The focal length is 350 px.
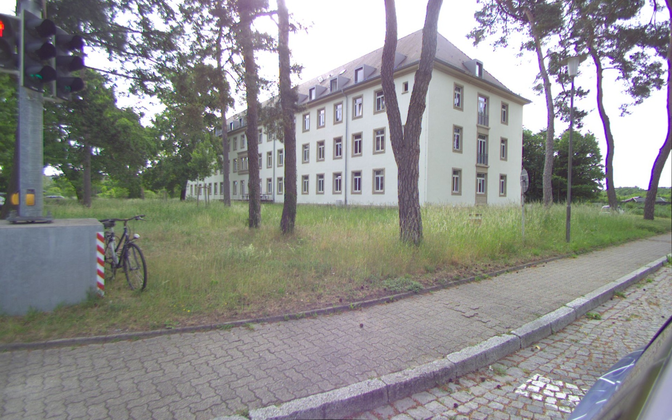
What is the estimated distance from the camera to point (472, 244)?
7.76 meters

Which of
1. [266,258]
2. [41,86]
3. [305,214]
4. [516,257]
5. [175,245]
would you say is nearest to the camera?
[41,86]

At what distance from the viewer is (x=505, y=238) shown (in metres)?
8.52

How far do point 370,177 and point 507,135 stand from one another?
1497 cm

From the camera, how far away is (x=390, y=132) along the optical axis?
850cm

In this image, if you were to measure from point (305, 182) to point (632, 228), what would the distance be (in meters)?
30.7

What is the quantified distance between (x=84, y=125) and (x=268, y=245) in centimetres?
588

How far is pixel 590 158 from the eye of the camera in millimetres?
67987

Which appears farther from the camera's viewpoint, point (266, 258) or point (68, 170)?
point (68, 170)

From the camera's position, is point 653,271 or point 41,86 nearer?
point 41,86

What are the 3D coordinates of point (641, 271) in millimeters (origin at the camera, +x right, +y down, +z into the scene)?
(6522, 1333, 7303)

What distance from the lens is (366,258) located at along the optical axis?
6806 mm

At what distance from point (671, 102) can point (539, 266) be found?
2163cm

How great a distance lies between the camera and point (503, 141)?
3447 centimetres

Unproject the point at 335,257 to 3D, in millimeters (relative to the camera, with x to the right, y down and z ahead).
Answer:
(85, 983, 6961)

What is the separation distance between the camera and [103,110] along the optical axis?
32.8 feet

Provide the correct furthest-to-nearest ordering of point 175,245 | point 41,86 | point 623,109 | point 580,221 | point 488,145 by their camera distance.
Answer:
point 488,145 > point 623,109 > point 580,221 > point 175,245 > point 41,86

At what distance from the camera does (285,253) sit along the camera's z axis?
25.6 feet

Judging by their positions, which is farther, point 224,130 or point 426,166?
point 224,130

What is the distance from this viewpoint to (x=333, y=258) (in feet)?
22.3

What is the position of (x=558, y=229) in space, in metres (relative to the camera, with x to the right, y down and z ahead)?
(7.69, 0.76, 11.77)

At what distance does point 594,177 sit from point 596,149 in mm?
6541

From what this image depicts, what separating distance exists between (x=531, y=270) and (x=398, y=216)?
9.54 ft
